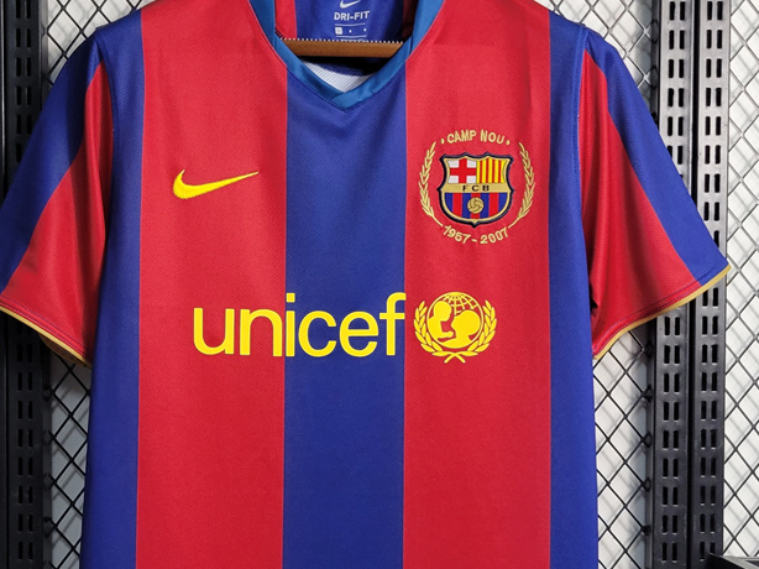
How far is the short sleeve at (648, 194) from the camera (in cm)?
111.0
